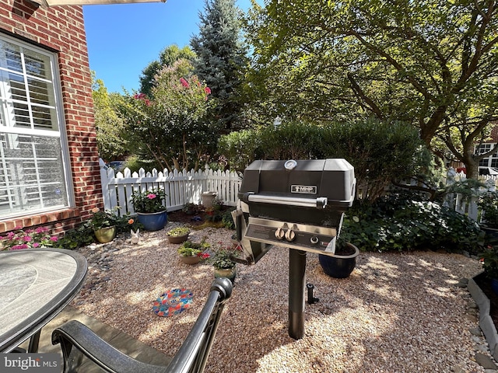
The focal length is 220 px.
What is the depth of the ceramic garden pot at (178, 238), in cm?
360.2
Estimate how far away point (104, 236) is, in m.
3.53
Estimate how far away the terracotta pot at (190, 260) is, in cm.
288.3
